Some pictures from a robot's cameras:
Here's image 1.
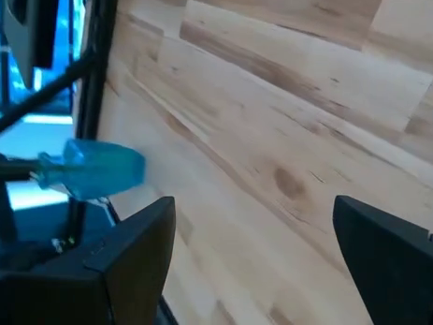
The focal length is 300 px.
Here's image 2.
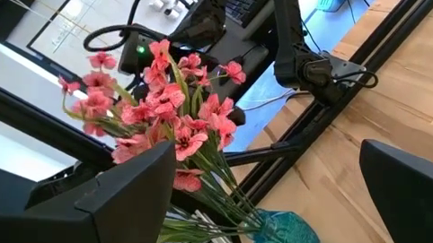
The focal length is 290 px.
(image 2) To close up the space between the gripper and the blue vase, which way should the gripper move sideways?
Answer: right
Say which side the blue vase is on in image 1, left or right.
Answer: left
